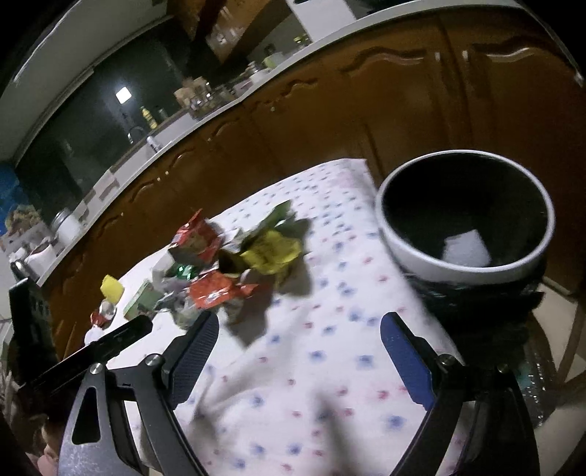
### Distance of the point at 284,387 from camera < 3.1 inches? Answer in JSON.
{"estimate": false}

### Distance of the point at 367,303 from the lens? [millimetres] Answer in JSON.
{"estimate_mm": 178}

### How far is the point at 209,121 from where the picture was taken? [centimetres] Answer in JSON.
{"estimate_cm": 123}

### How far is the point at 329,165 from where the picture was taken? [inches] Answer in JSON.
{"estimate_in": 16}

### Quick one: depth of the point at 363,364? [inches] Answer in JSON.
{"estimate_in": 6}

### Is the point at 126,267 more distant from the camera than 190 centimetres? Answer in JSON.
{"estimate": false}

